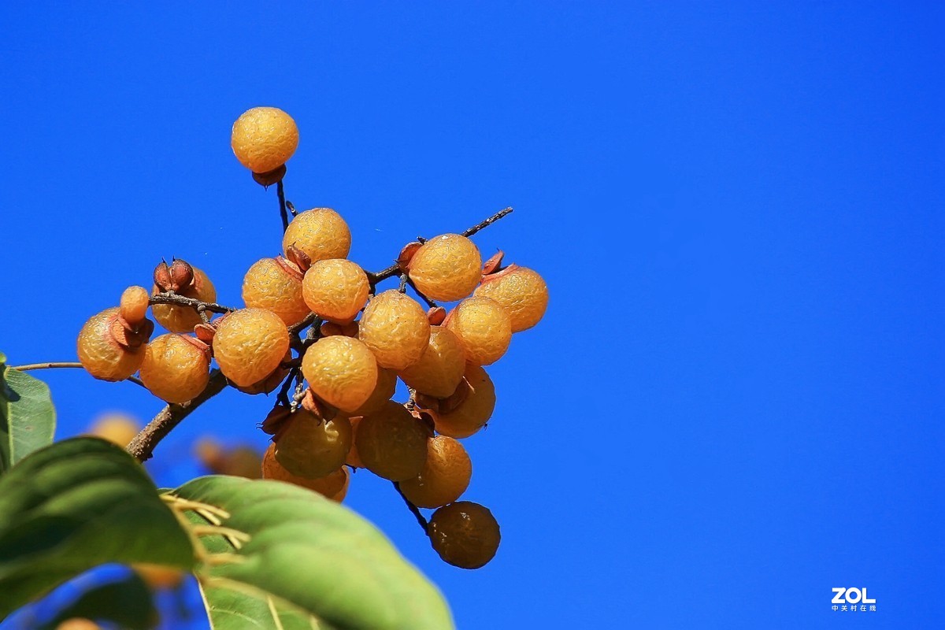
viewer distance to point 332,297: 357mm
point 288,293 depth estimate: 369mm
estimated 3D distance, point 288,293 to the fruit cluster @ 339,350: 27mm
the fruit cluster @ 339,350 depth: 351mm
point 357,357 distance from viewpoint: 348mm
